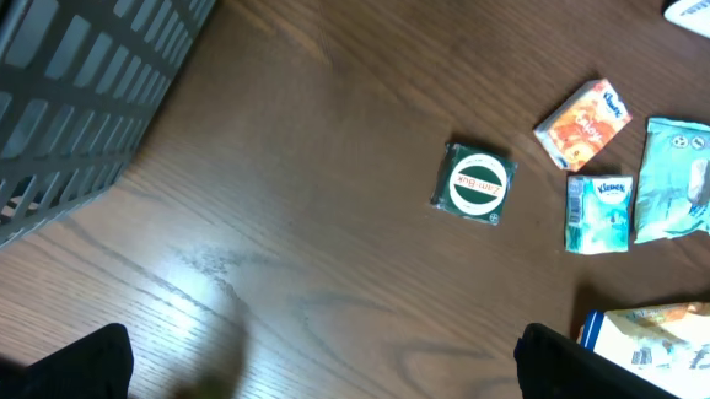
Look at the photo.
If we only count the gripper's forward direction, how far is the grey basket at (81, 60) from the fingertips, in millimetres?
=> about 110 millimetres
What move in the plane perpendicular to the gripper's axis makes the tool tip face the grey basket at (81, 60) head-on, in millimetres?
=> left by 102 millimetres, up by 54 millimetres
